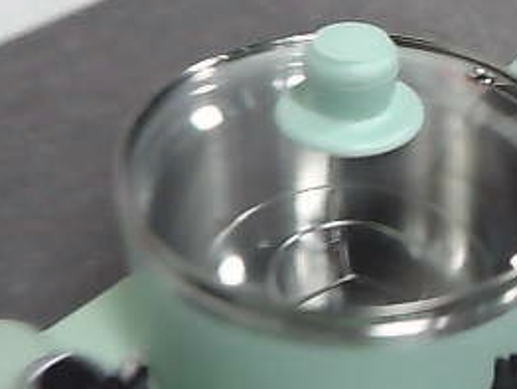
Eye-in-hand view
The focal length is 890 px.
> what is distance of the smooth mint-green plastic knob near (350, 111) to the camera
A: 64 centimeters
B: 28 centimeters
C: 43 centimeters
B
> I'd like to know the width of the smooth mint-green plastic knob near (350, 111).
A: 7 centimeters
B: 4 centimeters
B
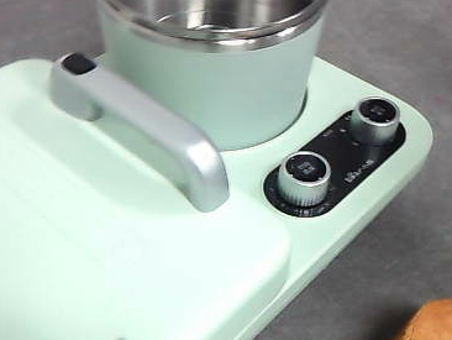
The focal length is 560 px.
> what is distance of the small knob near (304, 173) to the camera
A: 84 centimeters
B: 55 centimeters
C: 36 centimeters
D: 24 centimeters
C
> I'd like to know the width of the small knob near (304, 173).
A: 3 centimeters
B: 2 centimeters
A
